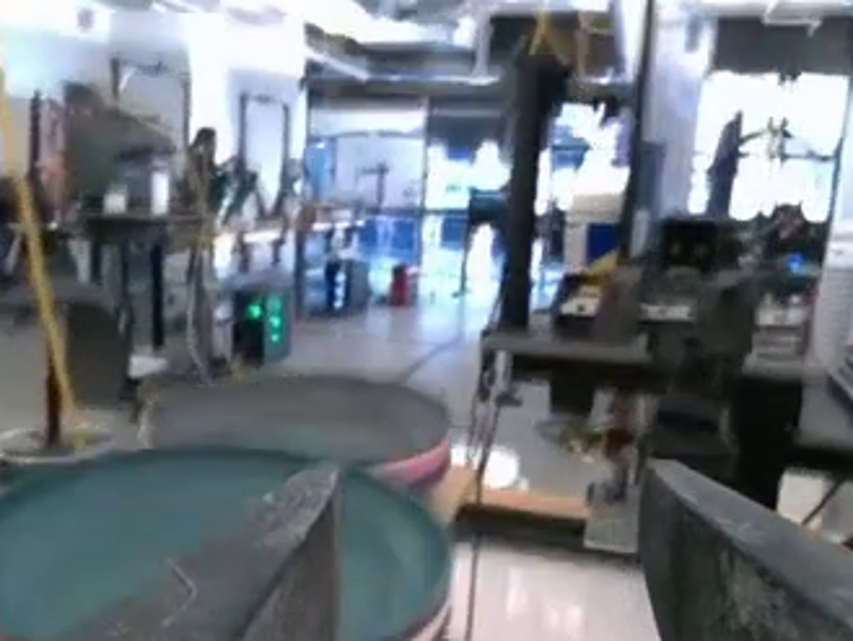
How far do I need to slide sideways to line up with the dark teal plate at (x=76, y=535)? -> Left 16 cm
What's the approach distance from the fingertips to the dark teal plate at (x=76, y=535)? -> 23 cm
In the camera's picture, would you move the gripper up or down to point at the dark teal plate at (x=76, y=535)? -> Down
